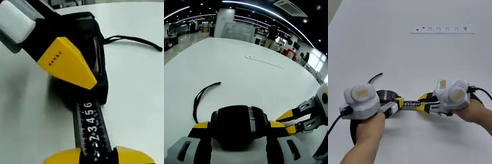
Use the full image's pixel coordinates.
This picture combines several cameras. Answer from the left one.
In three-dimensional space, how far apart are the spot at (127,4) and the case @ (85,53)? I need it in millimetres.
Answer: About 437 millimetres apart.
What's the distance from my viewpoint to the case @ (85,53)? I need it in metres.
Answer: It's about 0.15 metres away.
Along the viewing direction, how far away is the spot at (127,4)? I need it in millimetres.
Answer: About 489 millimetres from the camera.
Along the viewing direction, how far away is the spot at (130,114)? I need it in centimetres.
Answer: It's 16 centimetres away.
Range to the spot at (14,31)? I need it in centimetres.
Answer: It's roughly 11 centimetres from the lens.
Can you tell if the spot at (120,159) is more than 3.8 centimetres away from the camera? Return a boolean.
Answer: true
